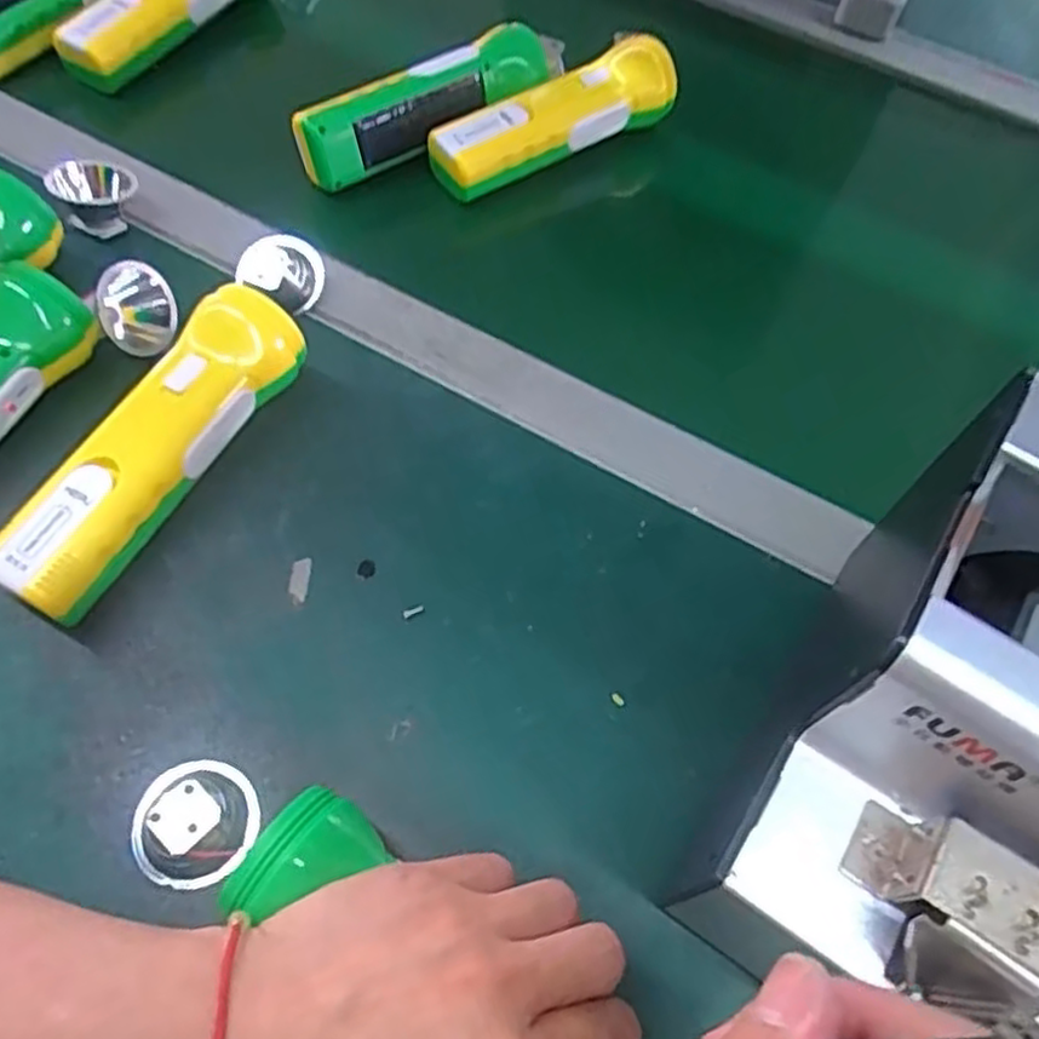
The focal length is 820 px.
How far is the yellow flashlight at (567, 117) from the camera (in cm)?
51.1
